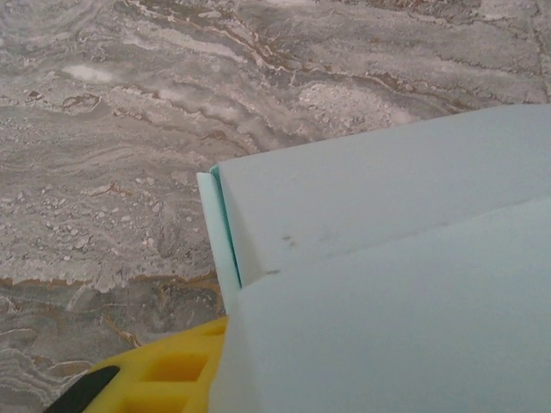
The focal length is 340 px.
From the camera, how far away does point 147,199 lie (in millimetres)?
175

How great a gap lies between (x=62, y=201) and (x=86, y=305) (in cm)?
5.8

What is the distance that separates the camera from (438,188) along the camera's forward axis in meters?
0.10

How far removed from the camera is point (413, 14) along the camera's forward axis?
26.2cm

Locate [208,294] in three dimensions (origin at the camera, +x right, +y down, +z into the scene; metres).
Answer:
(-0.032, 0.040, 0.154)

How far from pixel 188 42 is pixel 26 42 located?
10.8 cm

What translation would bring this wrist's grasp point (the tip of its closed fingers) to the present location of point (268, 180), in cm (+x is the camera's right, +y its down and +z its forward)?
(-0.5, -4.4, 2.4)

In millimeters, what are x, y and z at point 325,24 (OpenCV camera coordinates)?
(34, -136, 251)

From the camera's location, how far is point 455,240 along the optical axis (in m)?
0.07

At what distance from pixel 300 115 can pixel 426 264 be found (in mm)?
159

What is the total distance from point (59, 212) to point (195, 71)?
0.389 feet

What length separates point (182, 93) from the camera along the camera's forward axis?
0.21 metres

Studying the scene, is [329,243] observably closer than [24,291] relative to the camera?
Yes

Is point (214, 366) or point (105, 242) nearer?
point (214, 366)

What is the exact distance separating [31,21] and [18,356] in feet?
0.74

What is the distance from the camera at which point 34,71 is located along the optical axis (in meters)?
0.21

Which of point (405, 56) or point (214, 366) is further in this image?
point (405, 56)

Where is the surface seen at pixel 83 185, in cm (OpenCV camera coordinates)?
(-10.4, -1.1, 17.7)

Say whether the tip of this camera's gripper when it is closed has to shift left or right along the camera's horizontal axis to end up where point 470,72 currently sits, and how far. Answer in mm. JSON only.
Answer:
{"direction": "right", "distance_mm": 132}

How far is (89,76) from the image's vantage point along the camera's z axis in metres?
0.21

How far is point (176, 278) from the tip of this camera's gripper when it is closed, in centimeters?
8.1

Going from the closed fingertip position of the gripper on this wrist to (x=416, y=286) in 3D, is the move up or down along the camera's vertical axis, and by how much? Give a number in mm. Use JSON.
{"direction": "up", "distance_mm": 21}

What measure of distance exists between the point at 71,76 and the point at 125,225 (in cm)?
11.8

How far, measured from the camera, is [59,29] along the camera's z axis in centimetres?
23.4

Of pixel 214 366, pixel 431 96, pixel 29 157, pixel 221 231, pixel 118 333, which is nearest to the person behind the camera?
pixel 214 366

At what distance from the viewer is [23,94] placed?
205 mm

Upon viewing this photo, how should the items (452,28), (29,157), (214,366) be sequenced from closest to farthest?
(214,366), (29,157), (452,28)
